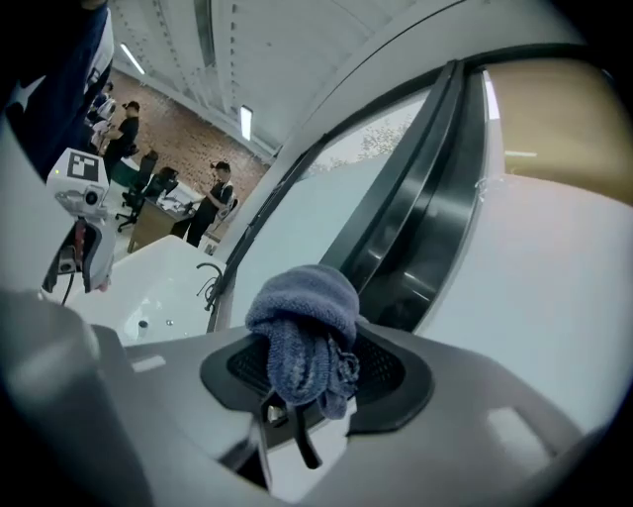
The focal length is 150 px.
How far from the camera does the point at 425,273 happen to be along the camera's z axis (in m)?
0.176

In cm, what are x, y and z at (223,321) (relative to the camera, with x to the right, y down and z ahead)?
(-76.8, 58.9, 103.1)

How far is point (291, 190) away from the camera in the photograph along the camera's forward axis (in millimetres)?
1589

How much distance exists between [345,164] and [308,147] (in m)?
2.009

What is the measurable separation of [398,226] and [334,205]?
401 mm

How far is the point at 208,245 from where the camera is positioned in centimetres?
276.1

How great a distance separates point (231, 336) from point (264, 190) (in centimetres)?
279.5

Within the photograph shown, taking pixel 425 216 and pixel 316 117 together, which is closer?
pixel 425 216

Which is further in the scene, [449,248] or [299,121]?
[299,121]

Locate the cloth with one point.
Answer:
(305, 336)

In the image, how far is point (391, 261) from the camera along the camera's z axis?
21.0cm

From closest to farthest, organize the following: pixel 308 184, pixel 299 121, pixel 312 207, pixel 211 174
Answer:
pixel 312 207, pixel 308 184, pixel 299 121, pixel 211 174

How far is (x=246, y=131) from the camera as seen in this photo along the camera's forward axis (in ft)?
7.581

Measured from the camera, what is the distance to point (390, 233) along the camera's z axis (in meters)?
0.220

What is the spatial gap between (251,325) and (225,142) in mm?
4459

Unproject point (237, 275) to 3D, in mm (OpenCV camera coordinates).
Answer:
(-814, 273, 1416)

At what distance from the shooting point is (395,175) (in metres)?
0.256

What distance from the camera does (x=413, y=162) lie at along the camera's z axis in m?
0.247
